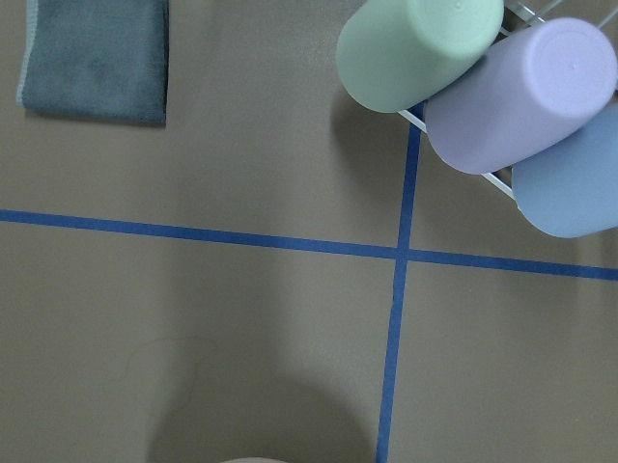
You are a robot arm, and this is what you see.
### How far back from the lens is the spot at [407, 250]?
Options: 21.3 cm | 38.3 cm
38.3 cm

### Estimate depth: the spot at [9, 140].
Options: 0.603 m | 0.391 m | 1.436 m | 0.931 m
0.391 m

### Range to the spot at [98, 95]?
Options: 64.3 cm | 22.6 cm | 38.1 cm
38.1 cm

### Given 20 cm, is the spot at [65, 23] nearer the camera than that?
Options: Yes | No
No

